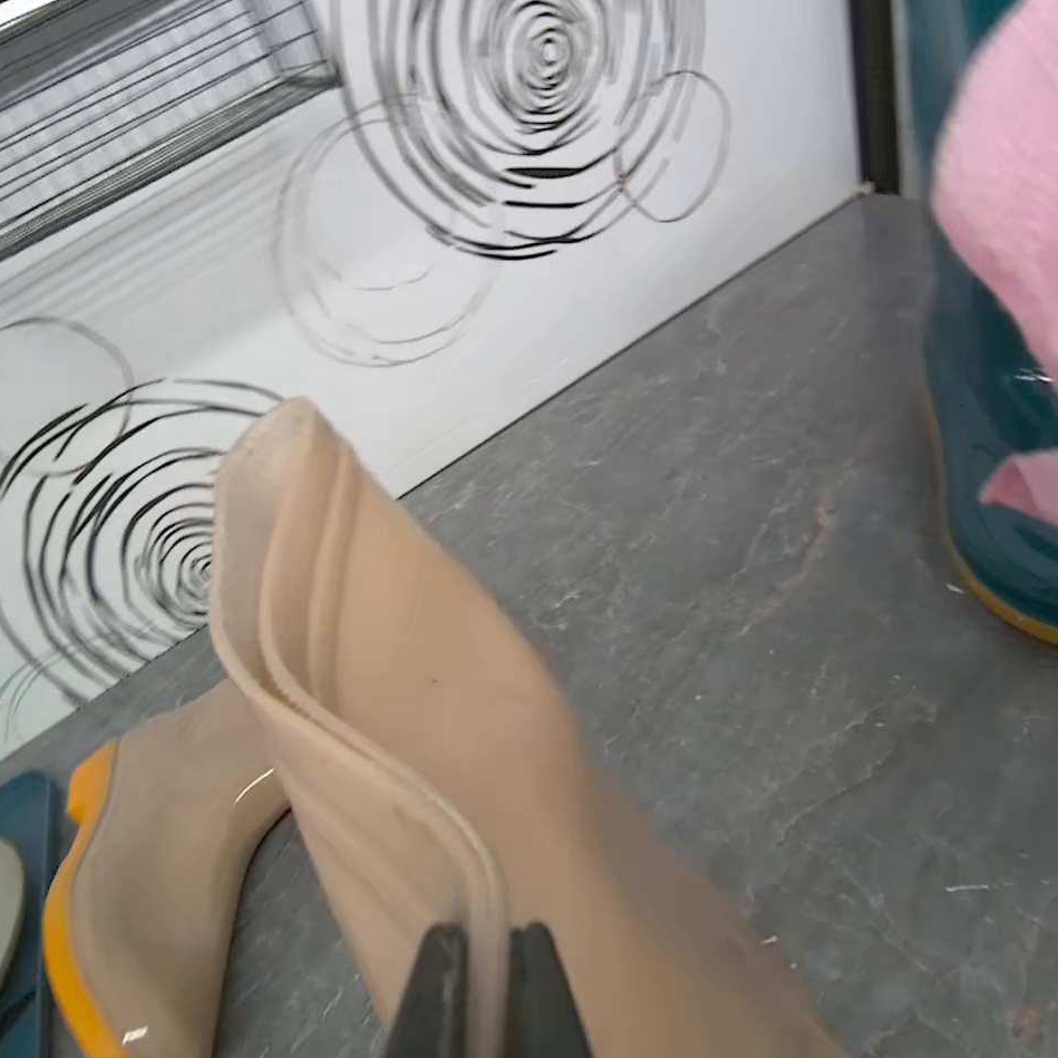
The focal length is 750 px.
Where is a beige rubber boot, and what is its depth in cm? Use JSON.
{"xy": [173, 799], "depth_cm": 43.1}
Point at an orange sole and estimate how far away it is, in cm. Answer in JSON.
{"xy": [98, 1040], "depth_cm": 31.8}
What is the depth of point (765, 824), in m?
0.349
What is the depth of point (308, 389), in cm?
65.9
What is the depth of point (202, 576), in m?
0.683
